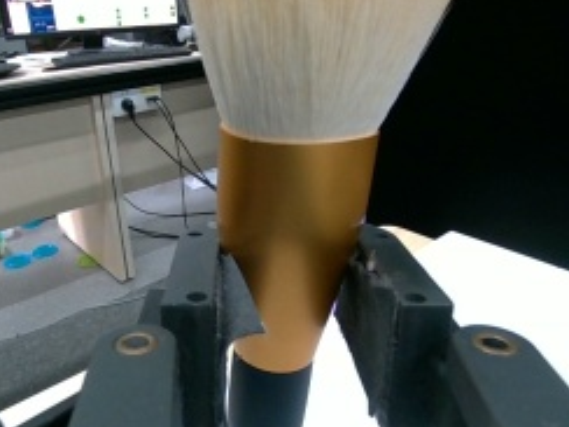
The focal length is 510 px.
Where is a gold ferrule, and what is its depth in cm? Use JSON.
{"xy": [292, 185], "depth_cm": 8.4}
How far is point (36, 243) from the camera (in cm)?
209.7
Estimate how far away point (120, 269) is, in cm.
180.8
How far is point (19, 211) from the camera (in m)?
1.505
